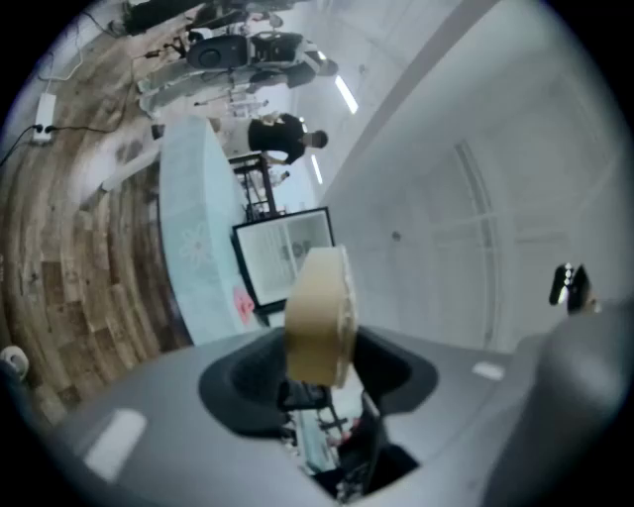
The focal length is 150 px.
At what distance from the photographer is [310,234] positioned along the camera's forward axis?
0.901 metres

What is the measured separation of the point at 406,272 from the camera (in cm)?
284.3

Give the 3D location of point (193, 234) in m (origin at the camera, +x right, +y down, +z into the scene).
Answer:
(-0.416, -0.063, 0.412)

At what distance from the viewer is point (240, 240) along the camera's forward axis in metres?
0.615

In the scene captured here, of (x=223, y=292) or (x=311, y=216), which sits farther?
(x=311, y=216)

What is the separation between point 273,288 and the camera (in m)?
0.819

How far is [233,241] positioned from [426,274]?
3.043m

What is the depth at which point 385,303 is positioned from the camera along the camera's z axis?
11.698 feet

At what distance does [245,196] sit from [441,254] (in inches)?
114.80

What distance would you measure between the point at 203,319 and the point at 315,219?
680 millimetres

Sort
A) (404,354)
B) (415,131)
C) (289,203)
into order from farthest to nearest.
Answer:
1. (289,203)
2. (415,131)
3. (404,354)

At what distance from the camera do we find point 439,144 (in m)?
1.312

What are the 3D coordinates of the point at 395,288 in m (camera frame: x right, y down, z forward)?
(1.791, 0.830, 3.190)

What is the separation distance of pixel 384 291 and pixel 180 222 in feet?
12.929

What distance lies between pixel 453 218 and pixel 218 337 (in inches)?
113.10

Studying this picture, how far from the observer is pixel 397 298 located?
10.408 feet

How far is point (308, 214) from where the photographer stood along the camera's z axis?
68.3 centimetres

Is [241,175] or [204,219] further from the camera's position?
[241,175]

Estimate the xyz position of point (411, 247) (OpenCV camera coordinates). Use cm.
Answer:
(180.7, -11.4, 262.6)

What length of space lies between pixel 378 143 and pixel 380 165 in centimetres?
50.2

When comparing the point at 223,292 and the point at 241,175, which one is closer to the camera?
the point at 223,292

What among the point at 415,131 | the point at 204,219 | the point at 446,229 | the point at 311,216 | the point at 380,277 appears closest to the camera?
the point at 204,219

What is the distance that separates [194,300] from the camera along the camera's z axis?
1.294ft
